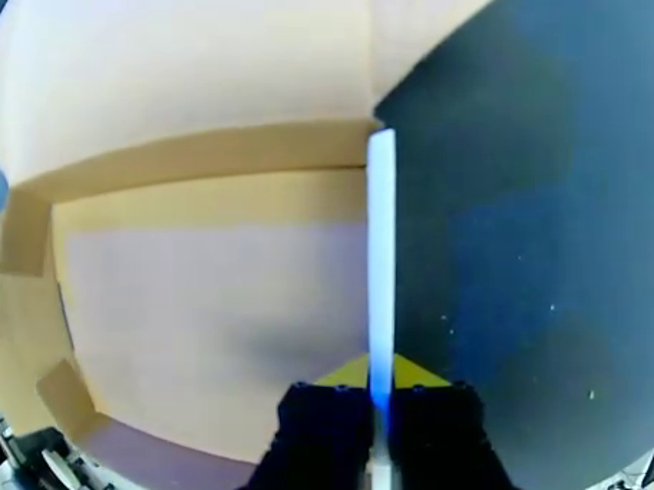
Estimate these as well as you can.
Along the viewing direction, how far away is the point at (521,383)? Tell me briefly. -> Somewhere near 10.1 centimetres.
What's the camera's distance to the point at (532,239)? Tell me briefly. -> Around 9.7 centimetres.
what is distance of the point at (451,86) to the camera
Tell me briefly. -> Looks like 9.9 centimetres.
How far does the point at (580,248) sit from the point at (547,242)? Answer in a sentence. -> That's roughly 1.9 centimetres.
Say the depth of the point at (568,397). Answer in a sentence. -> That's 9.7 centimetres.
